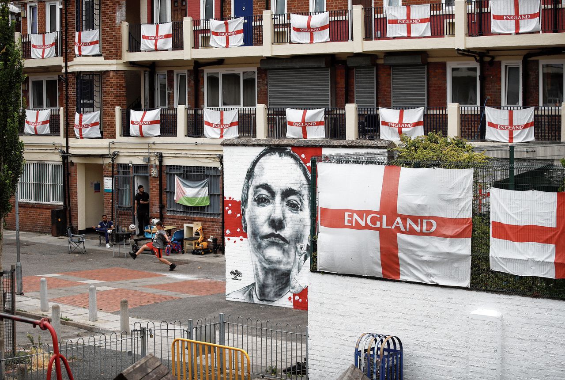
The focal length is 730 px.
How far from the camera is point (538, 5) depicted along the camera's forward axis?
21.7 meters

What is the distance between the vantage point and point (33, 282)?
21.0 m

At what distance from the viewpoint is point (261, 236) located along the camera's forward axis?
16.6 meters

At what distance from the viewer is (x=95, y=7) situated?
28.9 meters

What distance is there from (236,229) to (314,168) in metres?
5.16

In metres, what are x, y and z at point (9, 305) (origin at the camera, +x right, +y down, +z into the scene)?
(-5.23, 2.22, 14.06)

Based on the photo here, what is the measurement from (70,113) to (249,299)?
16238 mm

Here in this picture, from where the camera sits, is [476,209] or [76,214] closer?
[476,209]

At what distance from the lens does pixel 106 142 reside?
2908cm

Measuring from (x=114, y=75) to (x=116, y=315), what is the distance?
14044mm

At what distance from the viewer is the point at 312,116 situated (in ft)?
81.9

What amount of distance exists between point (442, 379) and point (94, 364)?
6212 mm

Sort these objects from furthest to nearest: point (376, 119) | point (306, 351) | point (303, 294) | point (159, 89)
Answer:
point (159, 89) > point (376, 119) > point (303, 294) > point (306, 351)

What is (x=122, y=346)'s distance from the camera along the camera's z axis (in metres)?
14.1

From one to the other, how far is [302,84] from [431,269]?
55.1 ft

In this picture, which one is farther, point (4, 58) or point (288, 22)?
point (288, 22)

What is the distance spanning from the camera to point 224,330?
12547 mm

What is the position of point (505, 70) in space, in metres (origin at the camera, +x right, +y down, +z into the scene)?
(7.35, -3.92, 24.16)

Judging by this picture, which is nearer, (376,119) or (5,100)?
(5,100)

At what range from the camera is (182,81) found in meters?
29.3

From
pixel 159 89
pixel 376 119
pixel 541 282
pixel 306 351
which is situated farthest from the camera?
pixel 159 89

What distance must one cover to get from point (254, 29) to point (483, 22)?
8203mm

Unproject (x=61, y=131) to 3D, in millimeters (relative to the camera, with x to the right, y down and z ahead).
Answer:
(-9128, -2398, 30281)
